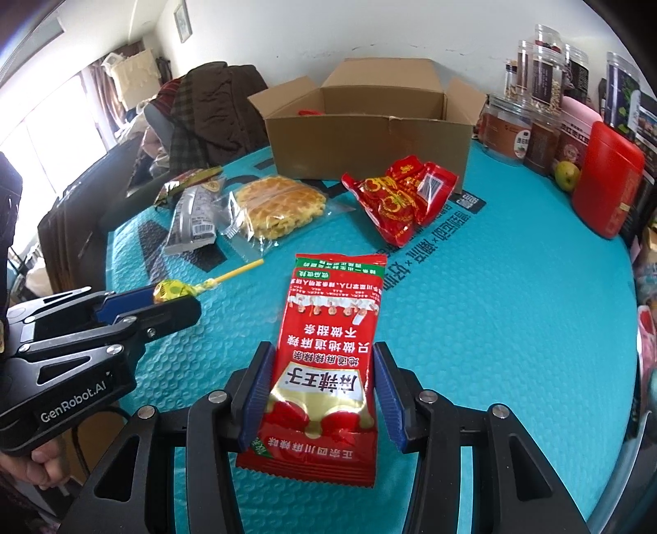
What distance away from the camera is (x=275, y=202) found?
22.5cm

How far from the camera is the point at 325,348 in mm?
118

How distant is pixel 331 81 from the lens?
1.250 ft

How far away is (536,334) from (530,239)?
11.8 cm

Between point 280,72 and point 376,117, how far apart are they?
3.166 feet

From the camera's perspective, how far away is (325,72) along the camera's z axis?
2.183 ft

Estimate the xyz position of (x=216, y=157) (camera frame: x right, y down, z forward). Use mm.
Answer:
(-359, -411, 718)

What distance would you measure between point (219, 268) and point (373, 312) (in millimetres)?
155

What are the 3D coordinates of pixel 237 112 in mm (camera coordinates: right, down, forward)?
(-301, -582, 701)

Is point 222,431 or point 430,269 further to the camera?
point 430,269

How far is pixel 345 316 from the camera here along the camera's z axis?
127 millimetres

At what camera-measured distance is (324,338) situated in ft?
0.40

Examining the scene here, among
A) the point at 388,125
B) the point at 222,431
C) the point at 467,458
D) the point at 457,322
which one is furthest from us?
the point at 388,125

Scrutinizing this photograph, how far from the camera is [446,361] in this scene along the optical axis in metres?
0.14

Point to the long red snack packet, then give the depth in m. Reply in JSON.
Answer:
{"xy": [329, 349], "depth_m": 0.117}

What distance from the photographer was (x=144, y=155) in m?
1.25

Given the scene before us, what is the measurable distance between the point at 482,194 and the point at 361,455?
0.982 feet

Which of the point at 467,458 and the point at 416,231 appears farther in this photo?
the point at 416,231
